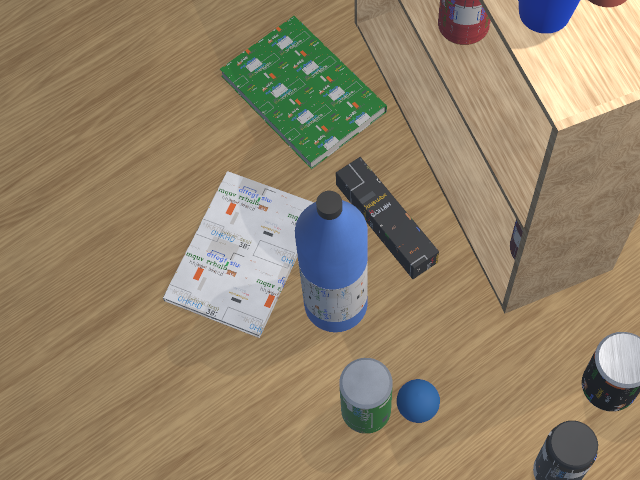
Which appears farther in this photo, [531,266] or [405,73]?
[405,73]

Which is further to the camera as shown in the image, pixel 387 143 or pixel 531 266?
pixel 387 143

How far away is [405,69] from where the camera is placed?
1.774 meters

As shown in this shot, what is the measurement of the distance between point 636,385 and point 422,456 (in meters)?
0.289

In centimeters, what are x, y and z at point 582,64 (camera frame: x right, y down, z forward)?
(26.6, -17.8, 119.3)

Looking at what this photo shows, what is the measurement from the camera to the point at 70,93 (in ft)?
5.872

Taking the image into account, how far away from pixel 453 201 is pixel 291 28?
37.6cm

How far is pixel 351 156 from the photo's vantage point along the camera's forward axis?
1.727 metres

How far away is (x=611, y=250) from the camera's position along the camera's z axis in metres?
1.560

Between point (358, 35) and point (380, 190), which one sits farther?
point (358, 35)

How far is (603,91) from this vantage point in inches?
46.41

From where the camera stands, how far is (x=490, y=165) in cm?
142.5

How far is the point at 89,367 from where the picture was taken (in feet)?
5.266

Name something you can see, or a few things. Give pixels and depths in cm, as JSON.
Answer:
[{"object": "can", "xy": [613, 372], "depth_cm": 146.1}, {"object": "box", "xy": [387, 218], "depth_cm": 163.7}]

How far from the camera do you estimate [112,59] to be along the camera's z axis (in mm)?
1813

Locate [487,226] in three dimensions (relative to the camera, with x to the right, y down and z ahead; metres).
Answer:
(0.236, -0.019, 1.660)

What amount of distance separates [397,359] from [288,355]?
0.148 m

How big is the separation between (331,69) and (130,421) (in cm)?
59.9
